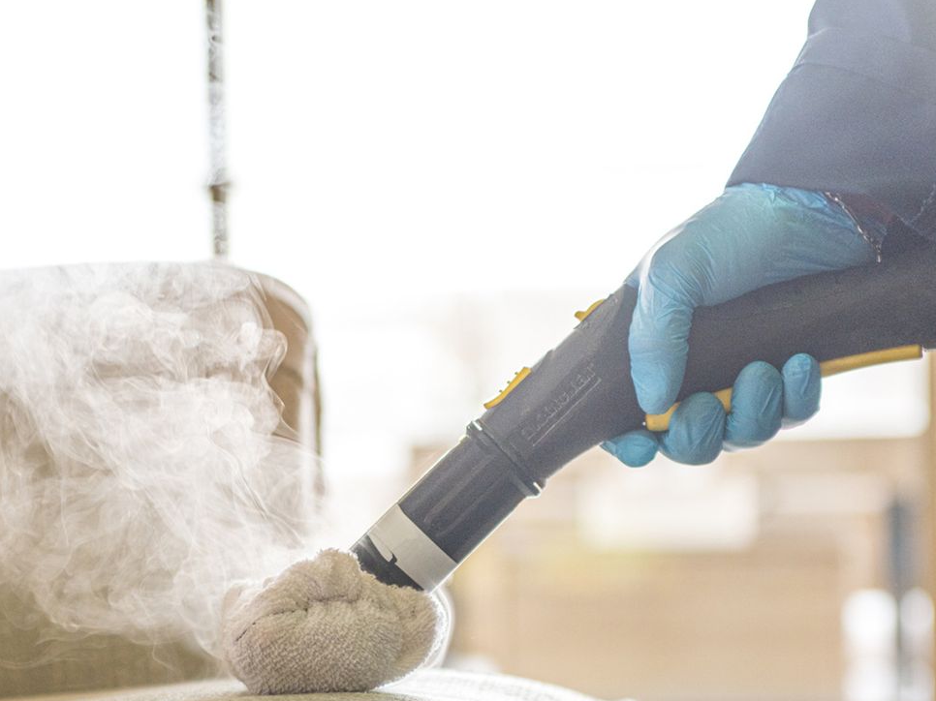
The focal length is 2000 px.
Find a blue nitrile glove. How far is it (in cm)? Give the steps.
Position in the image: (714, 277)
Opposite edges: (639, 467), (793, 188)
Size in pixels = sqrt((793 - 639)^2 + (467 - 188)^2) = 319 px
True size: about 12.0 cm
Depth = focal length * true size / size in pixels = 2000 * 12.0 / 319 = 75.2 cm
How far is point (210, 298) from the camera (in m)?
0.857
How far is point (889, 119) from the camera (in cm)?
73.0
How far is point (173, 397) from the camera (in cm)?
84.0
